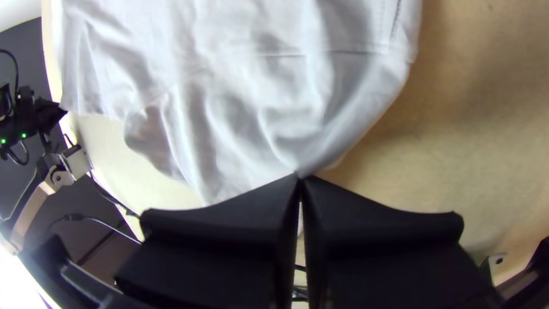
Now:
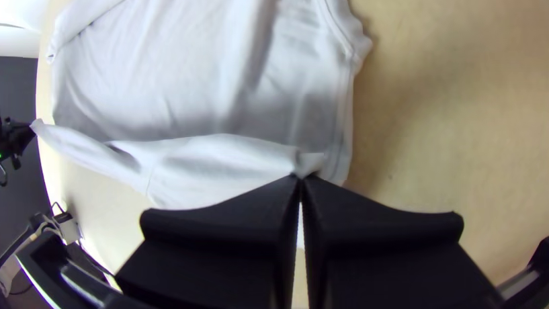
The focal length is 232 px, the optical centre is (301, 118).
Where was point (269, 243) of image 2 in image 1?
on the gripper
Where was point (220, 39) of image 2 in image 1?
out of view
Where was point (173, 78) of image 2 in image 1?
out of view
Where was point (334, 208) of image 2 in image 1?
on the gripper
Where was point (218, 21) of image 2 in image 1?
out of view
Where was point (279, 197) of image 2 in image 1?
on the gripper
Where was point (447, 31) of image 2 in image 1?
out of view
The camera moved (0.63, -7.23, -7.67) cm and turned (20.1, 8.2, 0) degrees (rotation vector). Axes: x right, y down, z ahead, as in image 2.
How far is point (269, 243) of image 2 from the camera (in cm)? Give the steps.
Same point in image 1: it moves with the camera, so can't triangulate
Estimated depth ≈ 3.6 cm
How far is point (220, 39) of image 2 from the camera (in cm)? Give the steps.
Same point in image 1: out of view, so can't triangulate
Estimated depth ≈ 19.4 cm
